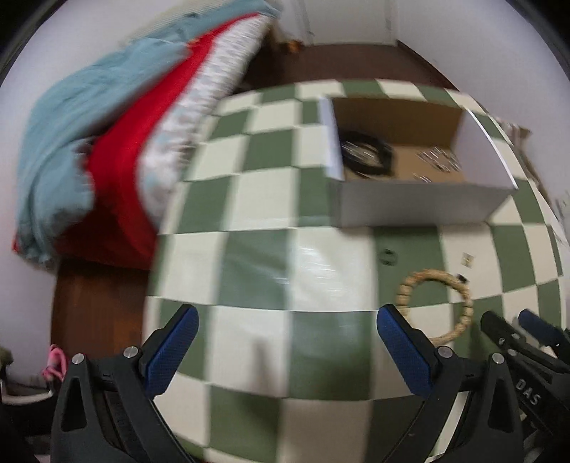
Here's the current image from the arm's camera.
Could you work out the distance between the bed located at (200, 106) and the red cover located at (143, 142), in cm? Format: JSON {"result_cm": 16.2}
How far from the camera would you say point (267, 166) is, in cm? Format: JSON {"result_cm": 25.0}
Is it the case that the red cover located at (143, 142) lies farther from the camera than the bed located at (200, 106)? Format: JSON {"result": false}
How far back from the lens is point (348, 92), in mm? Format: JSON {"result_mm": 290}
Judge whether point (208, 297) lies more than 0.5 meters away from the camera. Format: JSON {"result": false}
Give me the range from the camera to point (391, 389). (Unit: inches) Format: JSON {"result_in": 5.3}
